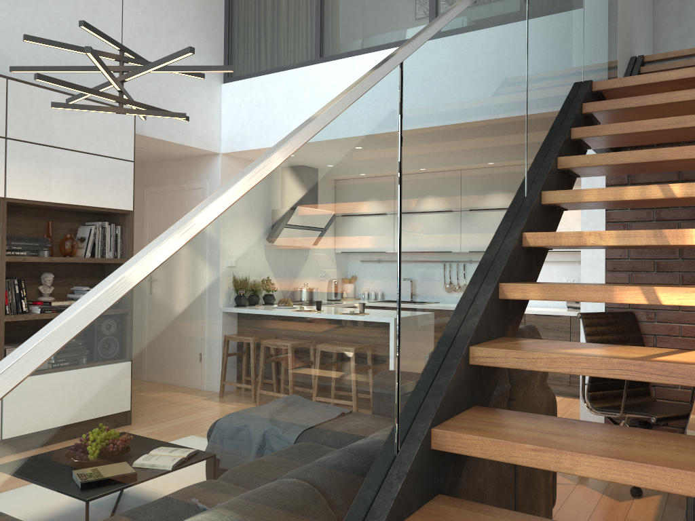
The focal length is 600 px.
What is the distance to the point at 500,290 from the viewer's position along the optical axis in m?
1.90

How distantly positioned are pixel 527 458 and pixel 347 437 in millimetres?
428

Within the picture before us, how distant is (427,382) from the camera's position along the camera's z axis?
1559 mm

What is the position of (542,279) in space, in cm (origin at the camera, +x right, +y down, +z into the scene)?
(217, 22, 669)

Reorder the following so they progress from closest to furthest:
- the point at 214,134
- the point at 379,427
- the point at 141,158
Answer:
the point at 379,427
the point at 214,134
the point at 141,158

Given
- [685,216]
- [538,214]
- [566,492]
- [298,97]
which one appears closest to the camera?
[538,214]

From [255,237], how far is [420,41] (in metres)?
0.79

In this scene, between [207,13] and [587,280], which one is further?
[207,13]

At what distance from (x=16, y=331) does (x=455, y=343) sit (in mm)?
3752

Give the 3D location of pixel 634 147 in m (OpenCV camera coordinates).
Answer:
(1.92, -0.76, 4.04)

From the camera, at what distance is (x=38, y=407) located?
0.68 meters

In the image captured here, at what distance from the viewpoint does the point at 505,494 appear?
2.35 meters

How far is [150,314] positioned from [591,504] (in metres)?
3.15

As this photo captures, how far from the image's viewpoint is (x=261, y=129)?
5.78 metres

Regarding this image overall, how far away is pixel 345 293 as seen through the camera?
1.22 meters

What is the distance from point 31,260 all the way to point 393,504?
361 centimetres

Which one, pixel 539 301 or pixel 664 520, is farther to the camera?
pixel 539 301

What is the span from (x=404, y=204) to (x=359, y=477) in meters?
0.63

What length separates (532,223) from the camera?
2.23 meters

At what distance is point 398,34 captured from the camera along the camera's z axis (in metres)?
5.05

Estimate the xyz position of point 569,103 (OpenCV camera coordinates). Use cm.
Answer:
(109, -77, 294)

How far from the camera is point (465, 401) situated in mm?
1665
